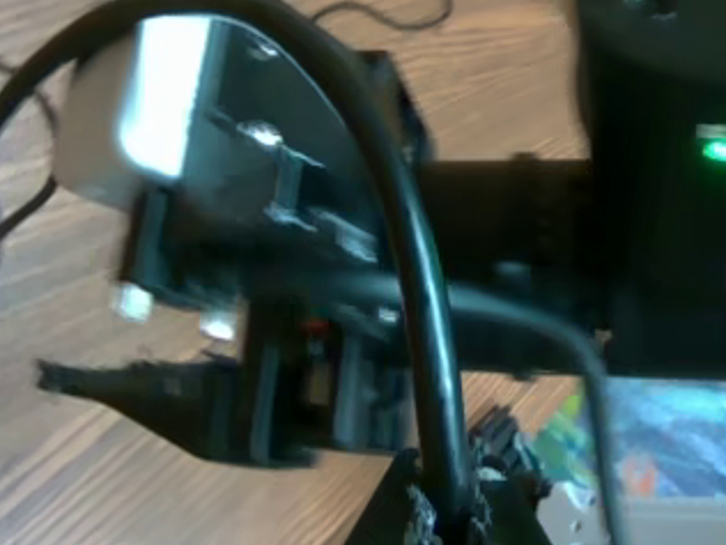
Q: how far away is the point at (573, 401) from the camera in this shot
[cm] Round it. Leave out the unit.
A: 83
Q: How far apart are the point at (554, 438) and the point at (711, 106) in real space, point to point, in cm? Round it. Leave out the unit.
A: 74
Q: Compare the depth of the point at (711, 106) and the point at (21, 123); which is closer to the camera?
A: point at (711, 106)
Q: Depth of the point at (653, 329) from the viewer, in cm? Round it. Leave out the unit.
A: 16
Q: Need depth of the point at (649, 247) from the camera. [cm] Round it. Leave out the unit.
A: 14
